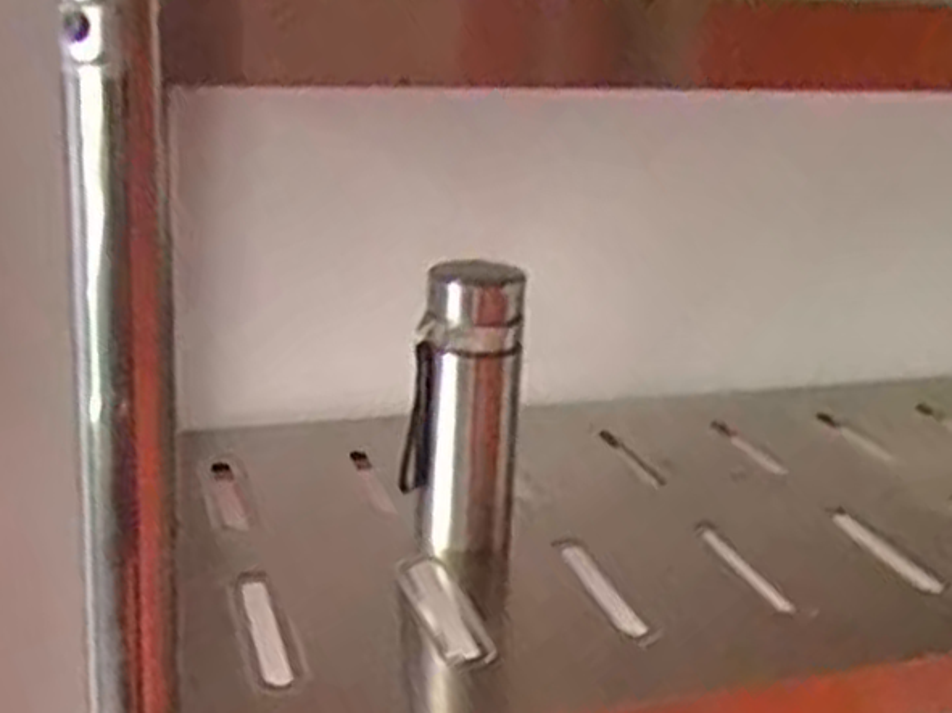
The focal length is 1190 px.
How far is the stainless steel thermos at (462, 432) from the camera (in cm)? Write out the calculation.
Opposite edges: (503, 262), (480, 608)
Physical size parallel to the image plane ≈ 23.4 cm
Apparent size = √((503 − 480)² + (608 − 262)²) = 347 px
Distance from the camera = focal length × physical size ÷ apparent size = 1190 × 23.4 ÷ 347 = 80.2 cm
